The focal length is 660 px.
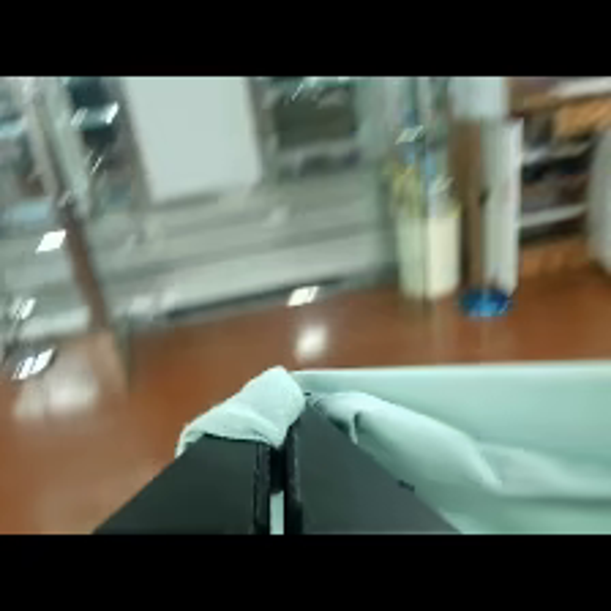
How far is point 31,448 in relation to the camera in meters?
1.20

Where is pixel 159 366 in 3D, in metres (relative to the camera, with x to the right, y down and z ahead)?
(-0.266, 0.108, 1.396)

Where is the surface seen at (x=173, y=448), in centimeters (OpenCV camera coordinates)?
(-19.5, 23.3, 114.8)

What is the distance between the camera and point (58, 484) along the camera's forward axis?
3.629 ft

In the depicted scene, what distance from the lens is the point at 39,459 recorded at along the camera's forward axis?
117.3 centimetres

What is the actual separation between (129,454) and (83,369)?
33.9 cm

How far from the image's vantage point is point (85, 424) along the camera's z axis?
1.25m

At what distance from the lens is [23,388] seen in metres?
1.39

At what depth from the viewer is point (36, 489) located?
1.10 meters

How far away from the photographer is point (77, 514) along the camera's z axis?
103.7 cm

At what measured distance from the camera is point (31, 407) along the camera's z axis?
131.8 centimetres

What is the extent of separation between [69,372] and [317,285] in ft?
2.02

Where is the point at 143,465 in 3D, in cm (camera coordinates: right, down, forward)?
(-24.2, 25.6, 112.3)

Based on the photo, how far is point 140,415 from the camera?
124.8 centimetres
